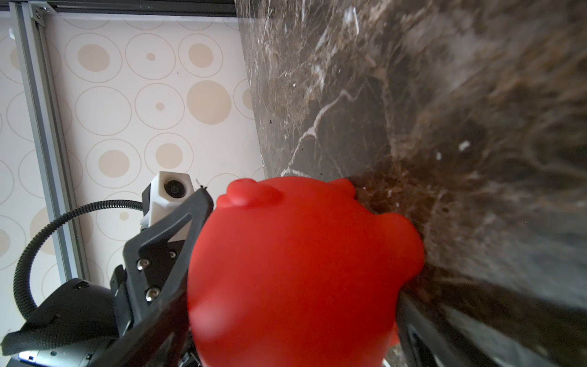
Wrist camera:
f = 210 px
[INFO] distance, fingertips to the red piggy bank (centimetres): 2.8
